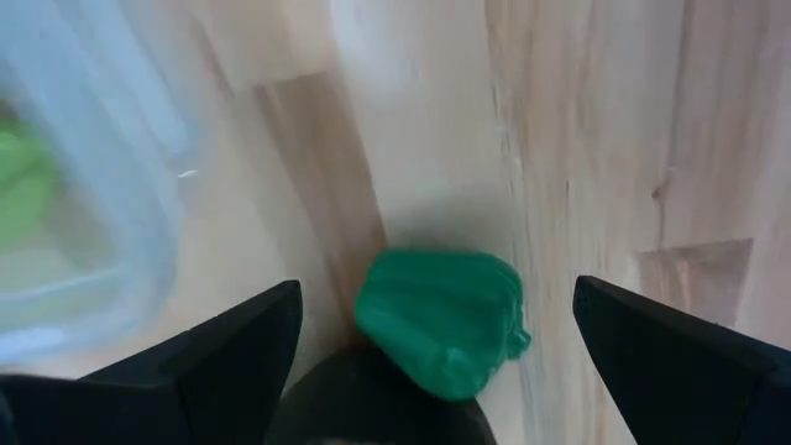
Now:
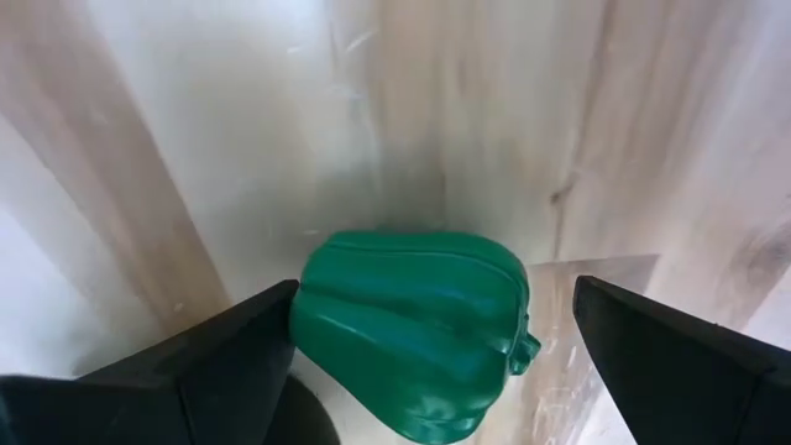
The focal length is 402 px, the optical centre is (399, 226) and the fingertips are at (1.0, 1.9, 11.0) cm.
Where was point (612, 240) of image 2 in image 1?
[708, 227]
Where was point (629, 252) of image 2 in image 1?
[726, 238]
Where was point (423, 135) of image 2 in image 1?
[553, 156]
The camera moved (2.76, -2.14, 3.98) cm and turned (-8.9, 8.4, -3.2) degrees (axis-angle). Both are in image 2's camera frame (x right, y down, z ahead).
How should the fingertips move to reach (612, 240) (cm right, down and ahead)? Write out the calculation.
In image 1: (708, 227)
Lens distortion: small
Corrected for the turn = (708, 227) rotated by (8.9, -8.4, 3.2) degrees = (626, 181)
Parallax in y = 181 - 240 = -59 px
Pixels from centre = 181 - 226 = -45 px
Depth = (focal length * move down - pixels from centre * move ahead) / parallax = (402 * (-2.14) - (-45) * 3.98) / (-59) = (-860.28 - (-179.1)) / (-59) = -681.18 / (-59) = 11.5 cm
Right of the camera = (x - centre x) * depth / focal length = (612 - 399) * 11.5 / 402 = 6.1 cm
Down from the camera = (y - centre y) * depth / focal length = (240 - 226) * 11.5 / 402 = 0.4 cm
Offset = (right, down, depth) - fingertips = (6.1, 0.4, 11.5) - (1.0, 1.9, 11.0) = (5.1, -1.5, 0.5) cm
Is that point where the fingertips would close? no
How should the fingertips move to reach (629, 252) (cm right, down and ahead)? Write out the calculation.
In image 1: (726, 238)
Lens distortion: small
Corrected for the turn = (726, 238) rotated by (8.9, -8.4, 3.2) degrees = (640, 192)
Parallax in y = 192 - 252 = -60 px
Pixels from centre = 192 - 226 = -34 px
Depth = (focal length * move down - pixels from centre * move ahead) / parallax = (402 * (-2.14) - (-34) * 3.98) / (-60) = (-860.28 - (-135.32)) / (-60) = -724.96 / (-60) = 12.1 cm
Right of the camera = (x - centre x) * depth / focal length = (629 - 399) * 12.1 / 402 = 6.9 cm
Down from the camera = (y - centre y) * depth / focal length = (252 - 226) * 12.1 / 402 = 0.8 cm
Offset = (right, down, depth) - fingertips = (6.9, 0.8, 12.1) - (1.0, 1.9, 11.0) = (5.9, -1.1, 1.1) cm
Is that point where the fingertips would close? no
